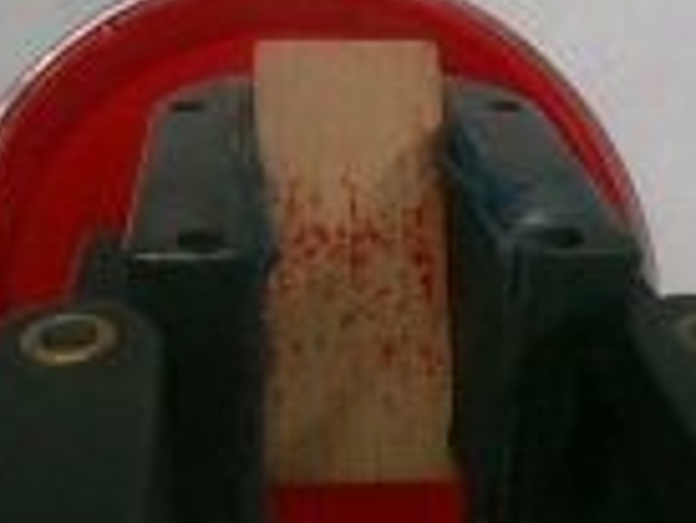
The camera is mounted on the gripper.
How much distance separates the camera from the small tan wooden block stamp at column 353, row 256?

3.9 inches

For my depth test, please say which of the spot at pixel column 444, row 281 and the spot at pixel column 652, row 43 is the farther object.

the spot at pixel column 652, row 43

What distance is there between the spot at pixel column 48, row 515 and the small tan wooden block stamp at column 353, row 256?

1.8 inches

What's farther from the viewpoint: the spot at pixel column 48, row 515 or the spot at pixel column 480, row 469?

the spot at pixel column 480, row 469

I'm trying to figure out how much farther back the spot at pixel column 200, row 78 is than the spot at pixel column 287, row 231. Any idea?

1.0 inches

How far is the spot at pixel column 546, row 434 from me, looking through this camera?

3.4 inches

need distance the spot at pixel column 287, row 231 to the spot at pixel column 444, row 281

0.6 inches

